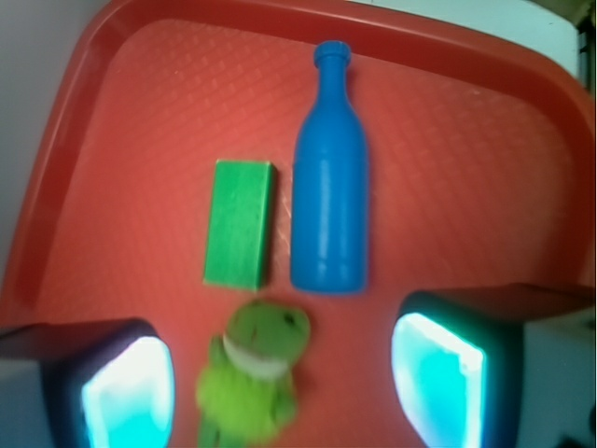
(1) Does the photo show a blue bottle?
Solution: yes
(2) Find a green block. Give the pixel, then the depth in millimetres. Answer "NOT_FOUND" if you can't see it.
Solution: column 240, row 223, 138 mm
